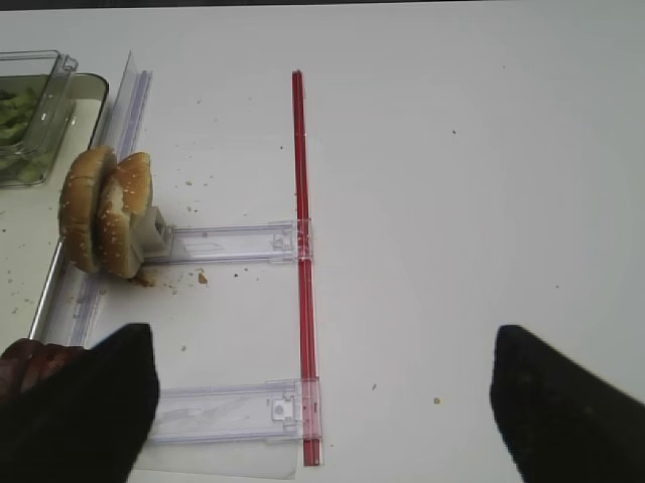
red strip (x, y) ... (300, 253)
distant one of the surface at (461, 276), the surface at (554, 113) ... the surface at (554, 113)
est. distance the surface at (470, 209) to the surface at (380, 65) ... 214 mm
